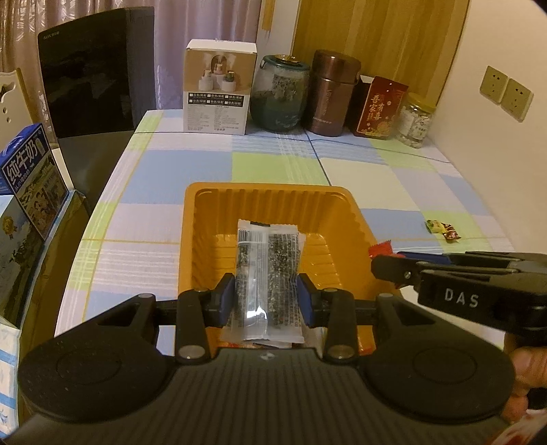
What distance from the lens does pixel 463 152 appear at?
565 mm

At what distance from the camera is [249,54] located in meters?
0.40

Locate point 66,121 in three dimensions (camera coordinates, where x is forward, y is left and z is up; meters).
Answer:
(0.575, 0.624, 0.299)

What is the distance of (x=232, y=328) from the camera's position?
0.451 ft

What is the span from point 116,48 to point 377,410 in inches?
30.10

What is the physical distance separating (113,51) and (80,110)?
21.3 centimetres

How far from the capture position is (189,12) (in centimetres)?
97.6

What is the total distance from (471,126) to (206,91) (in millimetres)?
703

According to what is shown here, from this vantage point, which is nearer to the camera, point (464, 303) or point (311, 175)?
point (464, 303)

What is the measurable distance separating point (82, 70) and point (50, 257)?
54.9 cm

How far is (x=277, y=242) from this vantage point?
0.540 ft

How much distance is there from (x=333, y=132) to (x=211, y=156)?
0.30 metres

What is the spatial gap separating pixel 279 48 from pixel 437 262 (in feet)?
2.26

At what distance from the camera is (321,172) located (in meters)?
0.47

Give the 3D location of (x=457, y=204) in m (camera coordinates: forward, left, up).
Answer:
(0.467, -0.441, 0.027)

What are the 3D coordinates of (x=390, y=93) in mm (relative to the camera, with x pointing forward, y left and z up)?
(515, -300, 297)

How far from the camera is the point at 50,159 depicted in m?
0.56

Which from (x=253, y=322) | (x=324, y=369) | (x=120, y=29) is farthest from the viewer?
(x=120, y=29)

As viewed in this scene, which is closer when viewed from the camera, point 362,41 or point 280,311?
point 280,311

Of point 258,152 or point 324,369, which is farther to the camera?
point 258,152

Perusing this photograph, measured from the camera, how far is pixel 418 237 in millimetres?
378

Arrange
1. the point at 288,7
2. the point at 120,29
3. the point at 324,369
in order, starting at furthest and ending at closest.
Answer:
1. the point at 288,7
2. the point at 120,29
3. the point at 324,369

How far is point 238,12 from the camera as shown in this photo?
3.307ft
